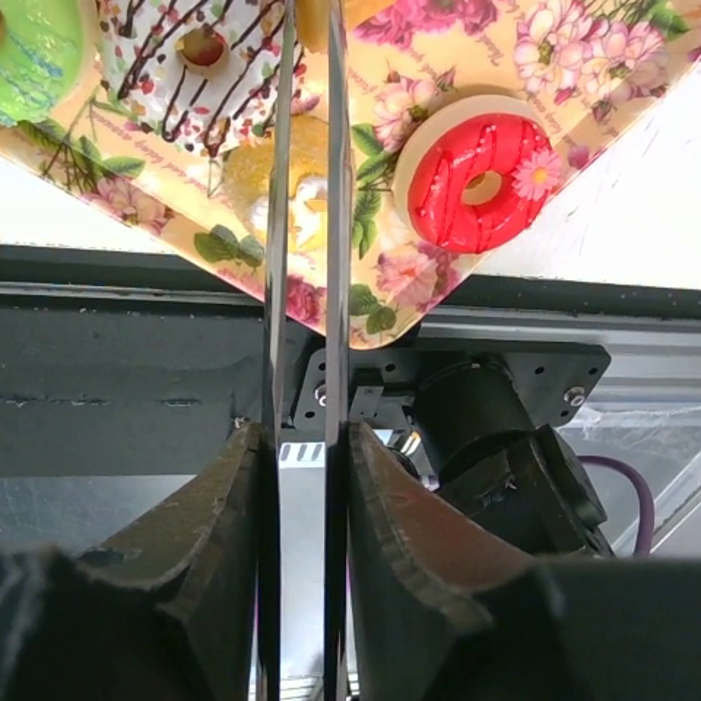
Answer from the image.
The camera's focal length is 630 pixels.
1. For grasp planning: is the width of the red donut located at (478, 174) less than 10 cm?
yes
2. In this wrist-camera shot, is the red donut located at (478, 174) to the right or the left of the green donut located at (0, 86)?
right
